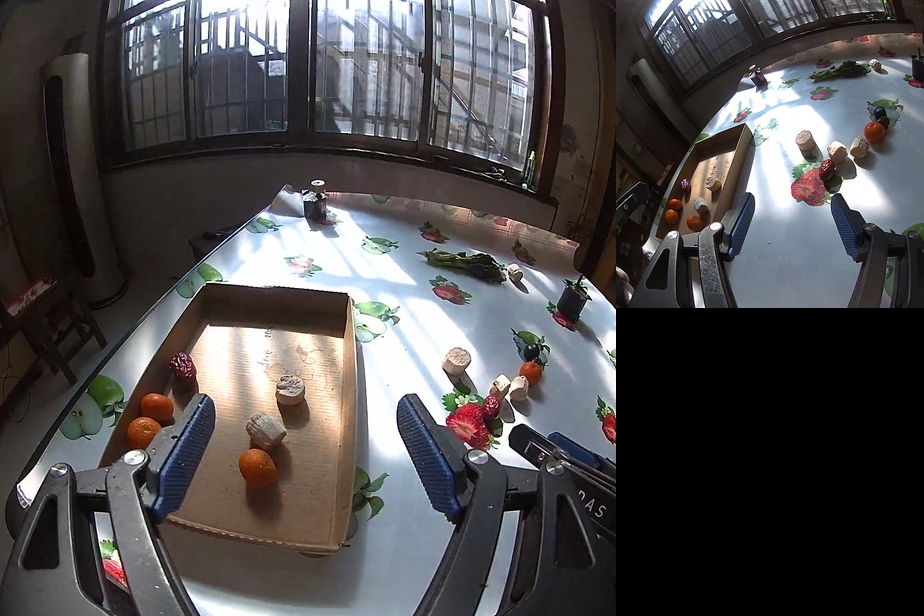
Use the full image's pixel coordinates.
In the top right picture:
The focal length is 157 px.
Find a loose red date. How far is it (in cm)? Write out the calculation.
Location: (826, 169)
Opposite edges: (823, 181), (830, 159)
Apparent span = √((830 − 823)² + (181 − 159)²) = 23 px
Physical span ≈ 3.2 cm
Depth = focal length × physical span ÷ apparent span = 157 × 3.2 ÷ 23 = 21.8 cm
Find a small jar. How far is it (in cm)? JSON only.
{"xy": [759, 77], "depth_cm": 61.4}
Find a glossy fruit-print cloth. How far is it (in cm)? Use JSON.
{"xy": [794, 259], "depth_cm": 15.3}
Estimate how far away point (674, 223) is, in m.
0.254
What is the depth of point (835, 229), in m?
0.161
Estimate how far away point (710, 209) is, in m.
0.252
